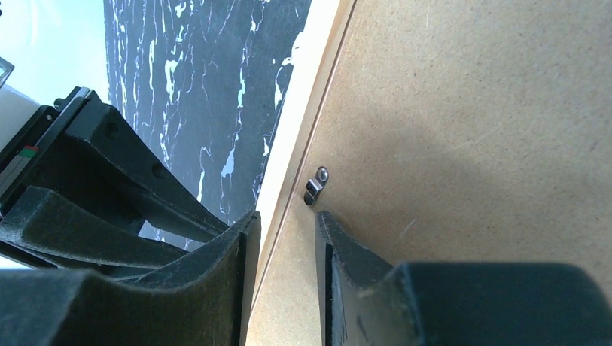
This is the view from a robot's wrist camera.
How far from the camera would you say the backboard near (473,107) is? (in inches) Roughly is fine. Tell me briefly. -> The camera sees the backboard near (473,107) at a depth of 4 inches.
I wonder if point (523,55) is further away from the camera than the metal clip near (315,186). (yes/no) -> No
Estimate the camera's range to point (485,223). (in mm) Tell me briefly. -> In camera coordinates, point (485,223) has a depth of 98 millimetres.
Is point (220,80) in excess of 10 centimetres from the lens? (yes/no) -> Yes
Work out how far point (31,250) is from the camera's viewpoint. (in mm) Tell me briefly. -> Seen from the camera, point (31,250) lies at a depth of 131 millimetres.
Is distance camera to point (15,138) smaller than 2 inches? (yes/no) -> No
